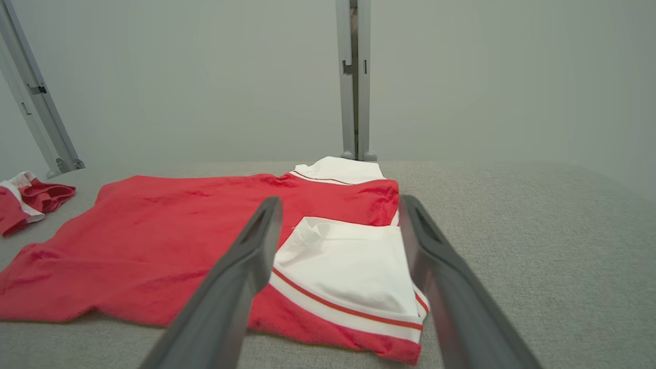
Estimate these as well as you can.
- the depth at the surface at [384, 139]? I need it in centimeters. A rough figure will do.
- Somewhere near 88 centimeters.
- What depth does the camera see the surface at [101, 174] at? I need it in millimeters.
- 554 millimeters.
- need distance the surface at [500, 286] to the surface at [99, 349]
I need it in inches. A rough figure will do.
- Around 14 inches, point to point.
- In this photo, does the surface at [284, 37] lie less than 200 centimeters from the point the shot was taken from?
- Yes
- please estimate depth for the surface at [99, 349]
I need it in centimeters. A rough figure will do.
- Close to 24 centimeters.
